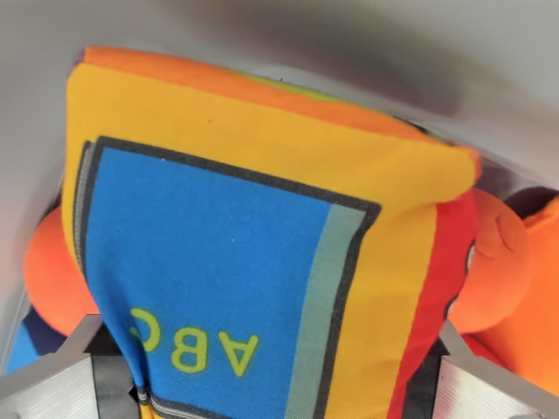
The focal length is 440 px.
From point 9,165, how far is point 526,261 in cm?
18.6

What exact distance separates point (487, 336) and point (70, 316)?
17.5 cm

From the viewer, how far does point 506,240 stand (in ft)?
0.540

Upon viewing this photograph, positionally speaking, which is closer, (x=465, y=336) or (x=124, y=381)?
(x=124, y=381)

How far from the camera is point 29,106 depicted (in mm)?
134

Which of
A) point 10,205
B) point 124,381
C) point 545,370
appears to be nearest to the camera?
point 124,381

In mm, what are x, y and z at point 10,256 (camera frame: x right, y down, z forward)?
(-107, 17, 172)

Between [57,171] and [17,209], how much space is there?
2.2 cm

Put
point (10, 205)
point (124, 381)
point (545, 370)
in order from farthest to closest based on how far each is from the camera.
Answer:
point (545, 370) > point (10, 205) > point (124, 381)

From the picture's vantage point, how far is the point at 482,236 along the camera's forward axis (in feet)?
0.531

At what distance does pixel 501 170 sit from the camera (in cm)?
19.1

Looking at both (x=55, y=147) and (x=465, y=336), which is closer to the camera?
(x=55, y=147)

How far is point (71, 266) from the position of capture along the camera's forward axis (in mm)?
161

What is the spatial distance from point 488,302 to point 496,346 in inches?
1.76

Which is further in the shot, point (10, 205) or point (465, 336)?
point (465, 336)

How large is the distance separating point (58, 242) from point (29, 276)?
0.020 meters

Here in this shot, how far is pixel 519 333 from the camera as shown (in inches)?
7.57

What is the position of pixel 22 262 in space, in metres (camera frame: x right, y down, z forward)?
(-0.108, 0.021, 0.182)

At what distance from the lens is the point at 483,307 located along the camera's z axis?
168 millimetres

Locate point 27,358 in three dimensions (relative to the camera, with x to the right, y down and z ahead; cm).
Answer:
(-10.5, 6.0, 18.1)

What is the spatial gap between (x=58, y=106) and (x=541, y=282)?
196 millimetres

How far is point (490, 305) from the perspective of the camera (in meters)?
0.168

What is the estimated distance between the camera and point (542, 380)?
19.1 cm
